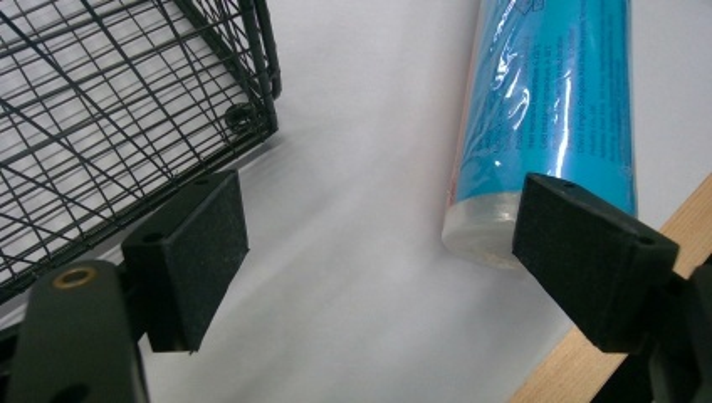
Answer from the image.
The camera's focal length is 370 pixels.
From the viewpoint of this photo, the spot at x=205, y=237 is 8.0 cm away.
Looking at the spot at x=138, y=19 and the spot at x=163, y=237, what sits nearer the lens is the spot at x=163, y=237.
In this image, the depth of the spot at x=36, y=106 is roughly 15.4 cm.
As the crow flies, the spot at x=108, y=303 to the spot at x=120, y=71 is 14.3 cm.
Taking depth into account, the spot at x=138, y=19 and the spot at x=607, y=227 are 20.7 cm apart.
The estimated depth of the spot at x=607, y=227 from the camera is 7.1 cm.
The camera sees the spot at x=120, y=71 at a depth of 16.3 cm.
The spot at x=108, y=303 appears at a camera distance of 6.1 cm.
